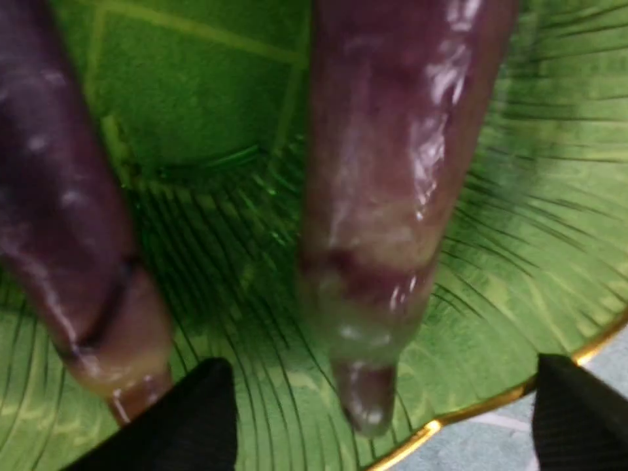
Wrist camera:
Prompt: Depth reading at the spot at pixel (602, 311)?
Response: Looks like 0.116 meters.

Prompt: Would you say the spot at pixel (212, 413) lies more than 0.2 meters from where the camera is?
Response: No.

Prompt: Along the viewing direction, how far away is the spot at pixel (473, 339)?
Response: Maybe 0.132 meters.

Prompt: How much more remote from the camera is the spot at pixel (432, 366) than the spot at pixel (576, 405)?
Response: It's 0.044 meters deeper.

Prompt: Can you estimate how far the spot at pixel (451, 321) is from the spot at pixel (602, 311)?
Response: I get 0.033 meters.

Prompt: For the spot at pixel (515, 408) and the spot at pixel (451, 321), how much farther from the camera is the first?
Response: by 0.029 meters

